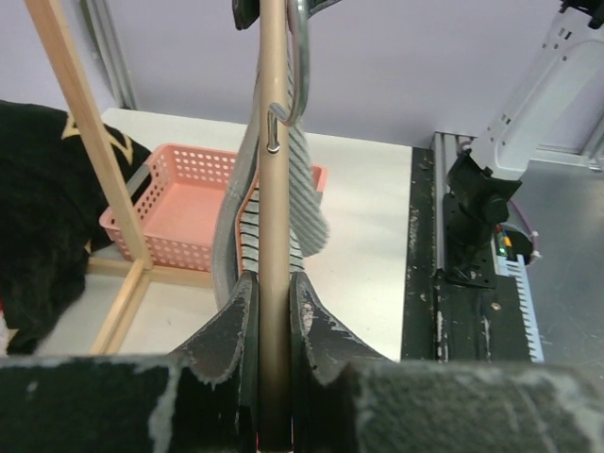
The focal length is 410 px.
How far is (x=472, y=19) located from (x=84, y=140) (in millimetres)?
673

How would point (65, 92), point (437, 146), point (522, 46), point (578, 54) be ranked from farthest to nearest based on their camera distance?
point (437, 146) > point (522, 46) > point (578, 54) > point (65, 92)

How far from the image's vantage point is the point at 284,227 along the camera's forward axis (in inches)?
5.15

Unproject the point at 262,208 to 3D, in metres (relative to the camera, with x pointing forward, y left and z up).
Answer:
(0.133, 0.013, 0.006)

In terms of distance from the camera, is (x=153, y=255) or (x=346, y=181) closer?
(x=153, y=255)

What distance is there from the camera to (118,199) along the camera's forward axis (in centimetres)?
47.8

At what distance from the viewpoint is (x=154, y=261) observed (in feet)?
1.929

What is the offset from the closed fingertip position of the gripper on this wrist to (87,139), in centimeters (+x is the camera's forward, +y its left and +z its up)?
(26.9, 21.8, 11.1)

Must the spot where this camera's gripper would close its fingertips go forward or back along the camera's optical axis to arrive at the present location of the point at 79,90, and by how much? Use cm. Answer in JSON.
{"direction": "forward", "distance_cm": 23.2}

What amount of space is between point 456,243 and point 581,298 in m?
0.181

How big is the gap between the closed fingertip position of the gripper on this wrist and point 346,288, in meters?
0.458

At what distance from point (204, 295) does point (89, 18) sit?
2.243 ft

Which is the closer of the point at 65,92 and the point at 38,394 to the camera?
the point at 38,394

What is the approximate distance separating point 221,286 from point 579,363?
1.743 feet

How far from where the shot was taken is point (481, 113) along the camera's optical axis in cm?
84.2

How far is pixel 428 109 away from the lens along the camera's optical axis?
2.817 feet

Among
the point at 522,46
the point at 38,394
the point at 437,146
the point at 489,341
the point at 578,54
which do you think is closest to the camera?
the point at 38,394

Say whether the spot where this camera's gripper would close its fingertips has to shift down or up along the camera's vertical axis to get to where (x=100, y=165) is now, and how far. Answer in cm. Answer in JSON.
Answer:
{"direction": "up", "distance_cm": 8.7}

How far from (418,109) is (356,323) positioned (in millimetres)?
514

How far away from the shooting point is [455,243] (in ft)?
2.098

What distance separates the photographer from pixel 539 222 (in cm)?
69.9

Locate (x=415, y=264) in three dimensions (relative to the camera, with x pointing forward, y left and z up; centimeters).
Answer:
(63.5, -17.3, -5.9)

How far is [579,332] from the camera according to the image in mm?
551

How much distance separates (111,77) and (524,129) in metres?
0.863

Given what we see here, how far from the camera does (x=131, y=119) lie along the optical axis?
2.970 ft

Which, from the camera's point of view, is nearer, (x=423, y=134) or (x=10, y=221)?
(x=10, y=221)

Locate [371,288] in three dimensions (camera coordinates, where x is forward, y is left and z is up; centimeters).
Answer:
(59.7, -9.9, -9.0)
